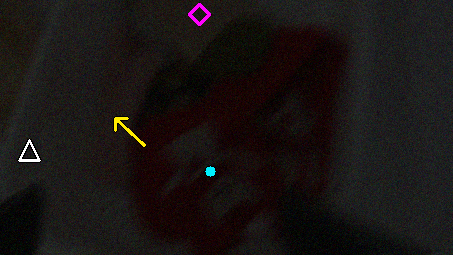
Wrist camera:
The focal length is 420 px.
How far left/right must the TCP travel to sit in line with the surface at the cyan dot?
3.3 cm to the right.
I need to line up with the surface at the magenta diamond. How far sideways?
3.4 cm to the right.
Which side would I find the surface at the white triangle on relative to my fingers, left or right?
Left.
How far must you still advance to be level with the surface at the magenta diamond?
24.0 cm.
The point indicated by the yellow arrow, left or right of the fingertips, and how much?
3.6 cm to the left.
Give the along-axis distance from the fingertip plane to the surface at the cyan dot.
8.3 cm.
